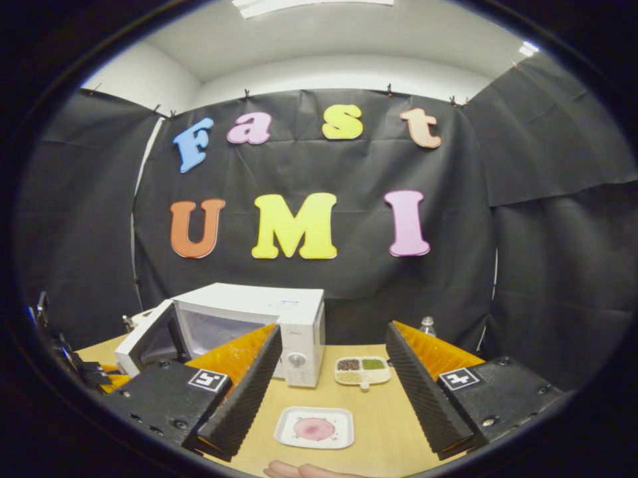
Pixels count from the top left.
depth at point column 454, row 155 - 0.802 m
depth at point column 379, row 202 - 0.851 m
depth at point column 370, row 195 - 0.856 m
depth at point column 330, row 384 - 0.448 m
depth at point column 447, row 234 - 0.794 m
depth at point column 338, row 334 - 0.808 m
